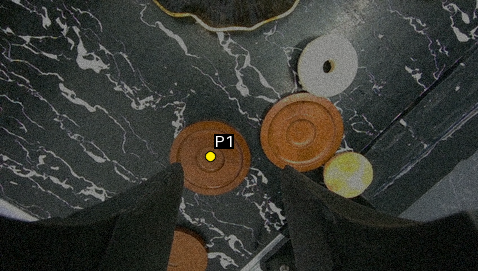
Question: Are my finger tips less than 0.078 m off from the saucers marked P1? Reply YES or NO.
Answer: NO.

